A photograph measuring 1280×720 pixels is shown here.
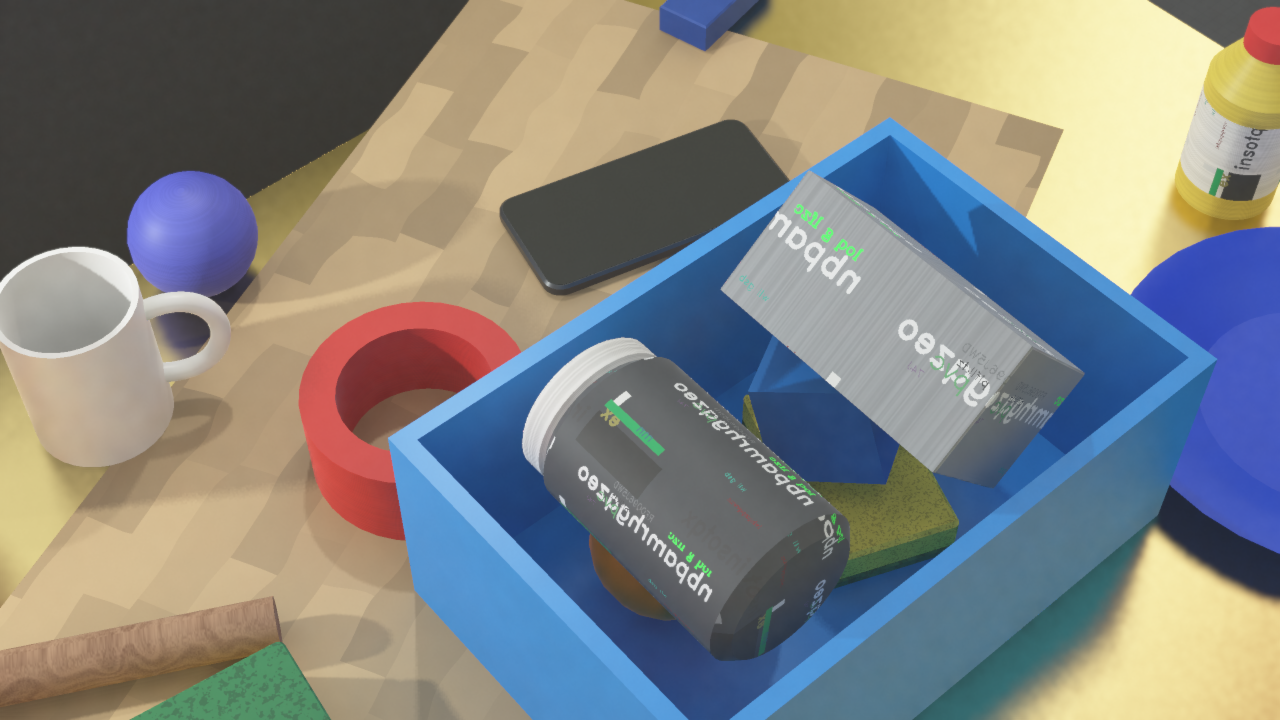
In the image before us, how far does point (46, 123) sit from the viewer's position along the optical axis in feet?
4.32

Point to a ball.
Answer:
(192, 234)

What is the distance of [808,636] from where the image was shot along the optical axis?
0.86 metres

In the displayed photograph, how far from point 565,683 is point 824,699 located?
109 millimetres

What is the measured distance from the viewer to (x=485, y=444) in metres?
0.82

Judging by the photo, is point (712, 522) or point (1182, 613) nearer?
point (712, 522)

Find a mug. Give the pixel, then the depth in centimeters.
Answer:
[103, 378], 87.5 centimeters

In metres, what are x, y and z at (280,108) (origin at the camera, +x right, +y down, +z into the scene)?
(-0.284, -0.199, 1.469)

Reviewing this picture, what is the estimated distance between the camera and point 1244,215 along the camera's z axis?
3.363 ft

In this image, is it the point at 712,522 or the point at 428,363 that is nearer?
the point at 712,522

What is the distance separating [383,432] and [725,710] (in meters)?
0.23

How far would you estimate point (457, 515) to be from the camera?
0.76 m

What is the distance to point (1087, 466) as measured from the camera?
778 millimetres

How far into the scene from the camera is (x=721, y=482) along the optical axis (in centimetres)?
72.8

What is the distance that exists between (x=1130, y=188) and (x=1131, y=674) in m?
0.31

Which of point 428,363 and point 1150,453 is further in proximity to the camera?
point 428,363

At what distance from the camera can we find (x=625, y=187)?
103.1 centimetres

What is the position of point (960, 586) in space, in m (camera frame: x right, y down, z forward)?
(0.131, 0.093, 0.761)

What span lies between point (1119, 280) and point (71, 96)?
748 millimetres
